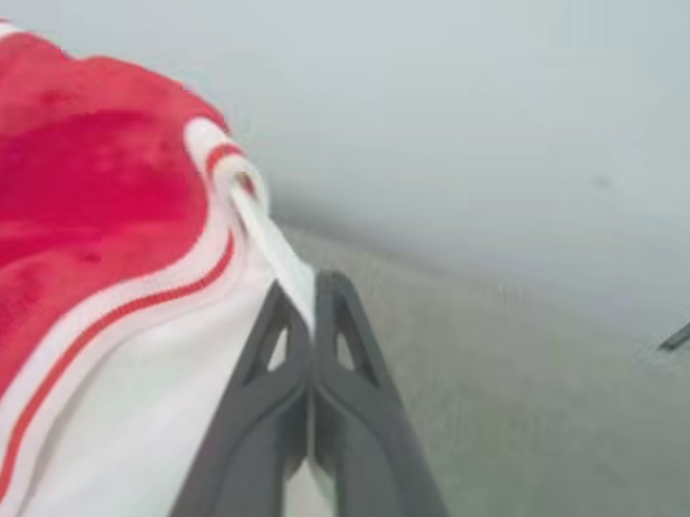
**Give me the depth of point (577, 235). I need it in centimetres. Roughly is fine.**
36 centimeters

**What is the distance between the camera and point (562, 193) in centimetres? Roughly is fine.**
34 centimeters

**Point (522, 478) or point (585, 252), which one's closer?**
point (522, 478)

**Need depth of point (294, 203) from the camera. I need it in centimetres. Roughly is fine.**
39 centimeters

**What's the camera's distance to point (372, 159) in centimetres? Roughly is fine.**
35 centimeters

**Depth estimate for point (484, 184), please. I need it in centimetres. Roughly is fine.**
34 centimeters

